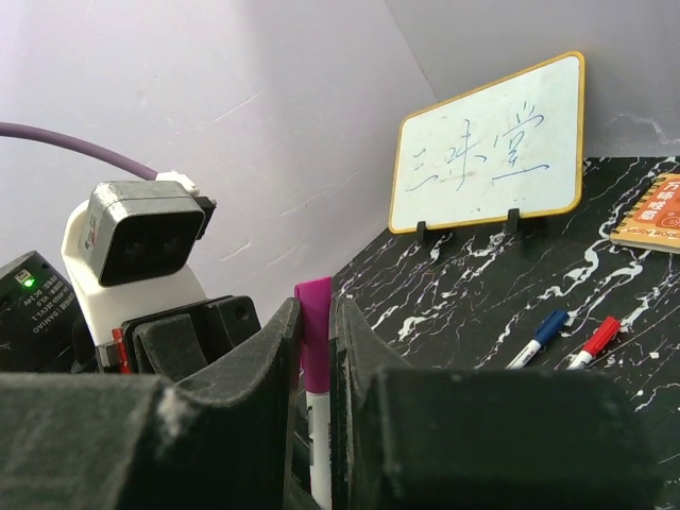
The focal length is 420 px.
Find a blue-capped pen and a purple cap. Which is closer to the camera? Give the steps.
Blue-capped pen: at (556, 321), depth ~ 39.0 cm
Purple cap: at (312, 292), depth ~ 14.3 cm
Compare the depths: 14.3 < 39.0
Answer: purple cap
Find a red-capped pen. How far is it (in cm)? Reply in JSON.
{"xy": [606, 334], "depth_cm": 34.9}
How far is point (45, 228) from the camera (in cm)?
60.0
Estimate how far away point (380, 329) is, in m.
0.56
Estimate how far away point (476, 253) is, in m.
0.56
